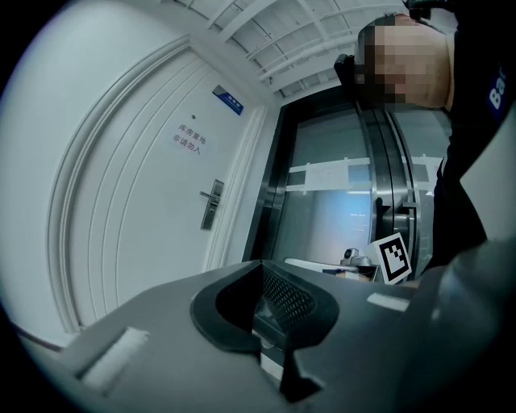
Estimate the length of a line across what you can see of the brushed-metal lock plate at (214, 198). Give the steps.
Actual size ≈ 32.6 cm
Edges: (200, 228), (214, 180)
Size in the image = √((214 - 200)² + (228 - 180)²) = 50 px
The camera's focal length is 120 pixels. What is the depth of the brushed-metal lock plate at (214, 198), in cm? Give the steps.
Depth = focal length · actual size / size in the image = 120 · 32.6 / 50 = 78.2 cm
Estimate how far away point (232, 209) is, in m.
0.835
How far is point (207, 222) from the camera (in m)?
0.740
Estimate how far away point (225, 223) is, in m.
0.797
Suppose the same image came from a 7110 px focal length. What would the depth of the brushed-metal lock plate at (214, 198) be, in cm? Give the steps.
Depth = focal length · actual size / size in the image = 7110 · 32.6 / 50 = 4635.7 cm
